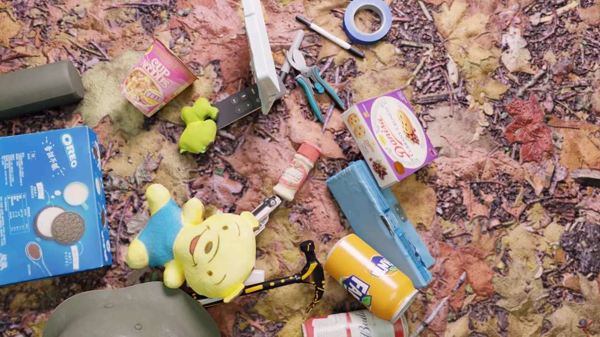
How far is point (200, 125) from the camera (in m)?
0.73
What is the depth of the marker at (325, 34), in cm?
81.3
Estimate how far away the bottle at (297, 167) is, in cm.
75.4
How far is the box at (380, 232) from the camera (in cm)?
75.0
